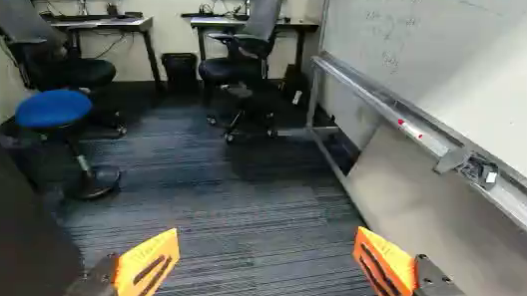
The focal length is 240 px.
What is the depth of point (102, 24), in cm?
202.0
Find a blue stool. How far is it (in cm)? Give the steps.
Pixel: (51, 113)
Edge pixels: (44, 92), (96, 198)
Span in pixels = √((96 − 44)² + (198 − 92)²) = 118 px
Physical span ≈ 59.8 cm
Distance = focal length × physical span ÷ span in pixels = 240 × 59.8 ÷ 118 = 121.6 cm
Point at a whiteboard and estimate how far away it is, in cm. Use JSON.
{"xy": [452, 20], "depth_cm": 69.5}
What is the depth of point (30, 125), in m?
1.065
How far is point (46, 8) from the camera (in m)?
2.307
